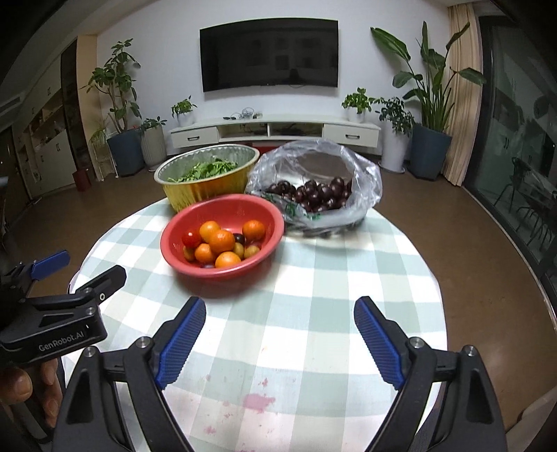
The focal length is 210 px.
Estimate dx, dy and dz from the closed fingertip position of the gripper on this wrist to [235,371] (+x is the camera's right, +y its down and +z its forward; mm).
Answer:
(-50, 112, 78)

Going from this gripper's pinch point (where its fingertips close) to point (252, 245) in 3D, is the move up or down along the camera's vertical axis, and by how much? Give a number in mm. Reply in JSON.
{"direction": "up", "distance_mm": 29}

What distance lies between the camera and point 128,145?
1.743 m

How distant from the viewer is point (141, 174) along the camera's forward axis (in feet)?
6.584

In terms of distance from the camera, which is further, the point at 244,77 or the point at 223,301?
the point at 244,77

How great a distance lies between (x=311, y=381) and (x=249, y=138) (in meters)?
2.037

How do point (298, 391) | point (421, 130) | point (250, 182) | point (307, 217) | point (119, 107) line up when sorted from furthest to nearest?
1. point (119, 107)
2. point (421, 130)
3. point (250, 182)
4. point (307, 217)
5. point (298, 391)

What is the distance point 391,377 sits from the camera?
0.202ft

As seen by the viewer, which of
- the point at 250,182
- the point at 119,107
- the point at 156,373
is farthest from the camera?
the point at 119,107

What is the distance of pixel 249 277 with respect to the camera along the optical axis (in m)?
0.315

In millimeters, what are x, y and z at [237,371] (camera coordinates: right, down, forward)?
(-47, 148, 207)

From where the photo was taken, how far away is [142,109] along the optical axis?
5.717 ft

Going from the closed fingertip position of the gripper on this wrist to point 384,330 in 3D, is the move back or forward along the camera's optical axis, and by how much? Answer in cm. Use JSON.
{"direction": "back", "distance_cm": 5.1}

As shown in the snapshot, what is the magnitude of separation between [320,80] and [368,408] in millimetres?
2264

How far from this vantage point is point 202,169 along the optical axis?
18.74 inches

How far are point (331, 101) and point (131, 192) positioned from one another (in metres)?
2.186

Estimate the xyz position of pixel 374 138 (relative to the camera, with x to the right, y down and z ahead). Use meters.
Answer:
(0.866, -0.935, 1.648)

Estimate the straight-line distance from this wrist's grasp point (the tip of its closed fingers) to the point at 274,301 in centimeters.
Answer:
16.0

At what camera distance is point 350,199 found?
0.330m

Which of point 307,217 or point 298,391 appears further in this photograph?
point 307,217

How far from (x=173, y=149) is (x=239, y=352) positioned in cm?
253.3

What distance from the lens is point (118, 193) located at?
5.560 ft

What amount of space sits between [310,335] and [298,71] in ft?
7.158

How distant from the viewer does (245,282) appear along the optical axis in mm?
307

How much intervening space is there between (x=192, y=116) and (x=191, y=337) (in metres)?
2.321

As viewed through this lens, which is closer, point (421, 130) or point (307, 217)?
point (307, 217)

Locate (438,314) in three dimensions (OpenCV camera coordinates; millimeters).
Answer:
(242, 111, 243)
